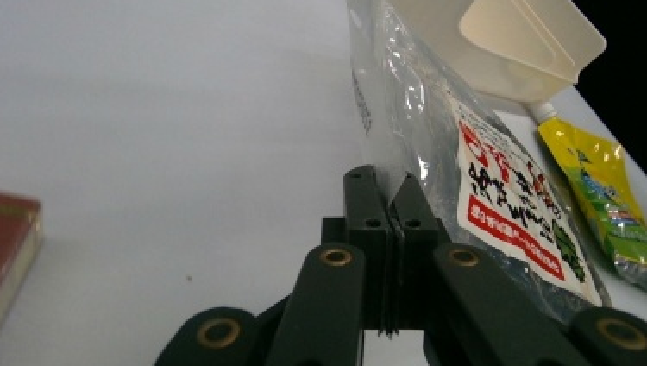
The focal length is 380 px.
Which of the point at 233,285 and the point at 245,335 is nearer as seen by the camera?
the point at 245,335

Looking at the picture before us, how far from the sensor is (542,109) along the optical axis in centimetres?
39.8

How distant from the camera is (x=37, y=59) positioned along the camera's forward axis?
0.16 metres

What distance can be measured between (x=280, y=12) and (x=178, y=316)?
0.744 feet

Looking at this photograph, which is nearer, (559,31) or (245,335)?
(245,335)

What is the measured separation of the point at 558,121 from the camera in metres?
0.38

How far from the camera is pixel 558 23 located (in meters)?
0.41

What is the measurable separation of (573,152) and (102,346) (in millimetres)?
408

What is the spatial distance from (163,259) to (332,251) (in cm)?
9.1

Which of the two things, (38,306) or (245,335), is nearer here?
(245,335)

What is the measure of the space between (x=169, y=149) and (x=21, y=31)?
0.08m

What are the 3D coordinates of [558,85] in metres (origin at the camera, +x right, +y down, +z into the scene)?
(0.244, -0.101, 0.375)

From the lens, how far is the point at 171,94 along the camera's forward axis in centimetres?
18.7

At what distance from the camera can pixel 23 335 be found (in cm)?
11.2

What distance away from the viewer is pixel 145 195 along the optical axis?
0.498ft

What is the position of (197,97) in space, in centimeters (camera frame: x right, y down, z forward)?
(-6.5, -4.4, 19.4)

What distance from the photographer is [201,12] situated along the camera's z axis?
235mm

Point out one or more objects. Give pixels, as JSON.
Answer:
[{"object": "red box", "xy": [2, 254]}]
